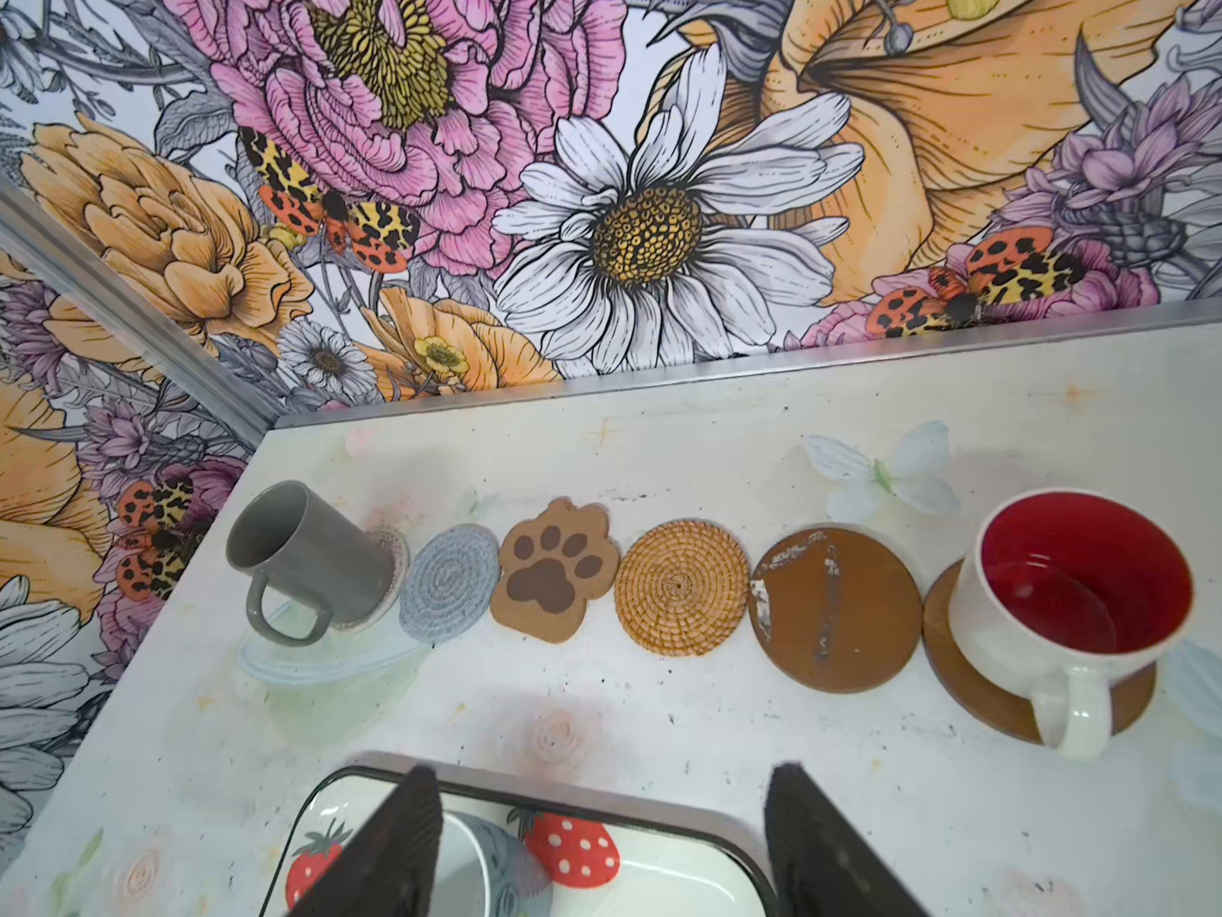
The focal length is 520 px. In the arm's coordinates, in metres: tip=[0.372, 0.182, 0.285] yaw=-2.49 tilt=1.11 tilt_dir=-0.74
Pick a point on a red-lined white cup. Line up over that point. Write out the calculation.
Red-lined white cup: at (1075, 589)
Where the gripper would land: (753, 860)
Gap right in the picture: about 0.206 m
Gap up in the picture: about 0.118 m
Picture right, in the arm's axes = (cos(yaw), sin(yaw)) = (cos(-2.49), sin(-2.49)) = (-0.795, -0.606)
Picture up, in the arm's axes = (-sin(yaw), cos(yaw)) = (0.606, -0.795)
Move = gap right * picture right + gap up * picture up = 0.206 * (-0.795, -0.606) + 0.118 * (0.606, -0.795) = (-0.092, -0.219) m
Target = tip + move = (0.372, 0.182) + (-0.092, -0.219) = (0.280, -0.037) m
Distance to move = sqrt((-0.092)^2 + (-0.219)^2) = 0.238 m
Lined up already (within 0.02 m)? 0.238 >= 0.02, so no
